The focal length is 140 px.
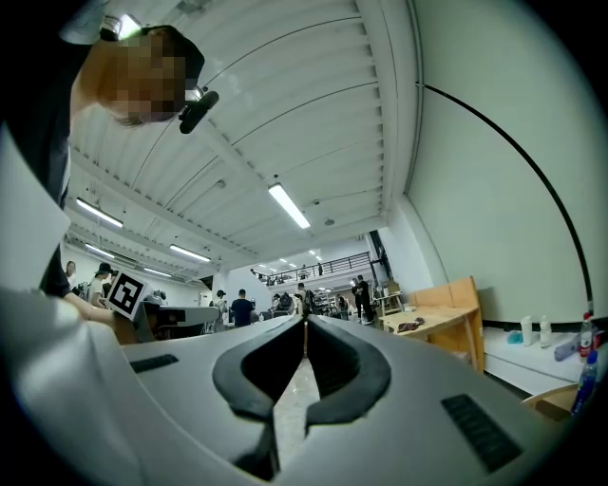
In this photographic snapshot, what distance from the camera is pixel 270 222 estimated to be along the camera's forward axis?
10.099 feet

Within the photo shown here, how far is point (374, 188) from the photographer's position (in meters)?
2.469

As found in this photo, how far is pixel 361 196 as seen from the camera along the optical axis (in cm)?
265.5

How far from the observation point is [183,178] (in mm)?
1674

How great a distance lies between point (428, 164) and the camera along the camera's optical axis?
1251mm

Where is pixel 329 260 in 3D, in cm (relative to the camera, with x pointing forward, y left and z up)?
(555.4, -94.5, -56.4)

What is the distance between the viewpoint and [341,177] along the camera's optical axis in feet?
7.109

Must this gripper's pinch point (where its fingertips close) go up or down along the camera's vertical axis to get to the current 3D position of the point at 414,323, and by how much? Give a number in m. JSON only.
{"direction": "down", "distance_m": 0.611}

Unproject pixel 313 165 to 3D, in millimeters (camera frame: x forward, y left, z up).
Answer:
(1924, -116, 1174)

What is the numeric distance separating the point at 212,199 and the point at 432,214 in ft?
11.271

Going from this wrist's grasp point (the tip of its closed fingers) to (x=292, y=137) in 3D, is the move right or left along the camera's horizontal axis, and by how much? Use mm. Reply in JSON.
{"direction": "left", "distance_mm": 151}

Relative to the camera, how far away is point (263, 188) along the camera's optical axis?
2.077 meters

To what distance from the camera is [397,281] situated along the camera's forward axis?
3545 millimetres

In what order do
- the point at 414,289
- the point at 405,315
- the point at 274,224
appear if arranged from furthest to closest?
the point at 274,224 → the point at 414,289 → the point at 405,315

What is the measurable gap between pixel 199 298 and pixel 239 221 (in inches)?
158.41

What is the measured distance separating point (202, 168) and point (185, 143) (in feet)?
1.397

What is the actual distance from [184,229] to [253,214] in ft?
4.980

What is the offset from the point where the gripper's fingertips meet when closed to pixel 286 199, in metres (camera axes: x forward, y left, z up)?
(1.914, 0.264, 0.729)

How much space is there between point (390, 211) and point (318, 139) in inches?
81.32

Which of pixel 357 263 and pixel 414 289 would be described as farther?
pixel 357 263

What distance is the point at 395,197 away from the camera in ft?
7.339

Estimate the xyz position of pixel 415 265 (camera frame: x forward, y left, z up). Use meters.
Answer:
(2.098, -1.895, -0.327)

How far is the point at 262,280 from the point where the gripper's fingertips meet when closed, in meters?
5.425

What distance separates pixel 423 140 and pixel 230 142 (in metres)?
2.294

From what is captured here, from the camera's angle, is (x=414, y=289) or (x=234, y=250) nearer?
(x=414, y=289)

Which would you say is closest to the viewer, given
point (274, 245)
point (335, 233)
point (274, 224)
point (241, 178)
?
point (241, 178)

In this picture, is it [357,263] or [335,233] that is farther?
[357,263]
